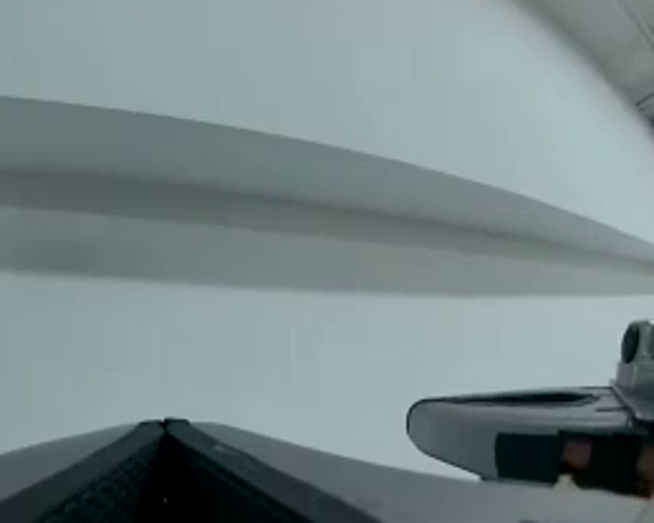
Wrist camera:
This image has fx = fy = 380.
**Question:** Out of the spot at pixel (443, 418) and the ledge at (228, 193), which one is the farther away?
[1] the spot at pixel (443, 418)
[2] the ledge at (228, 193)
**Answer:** 2

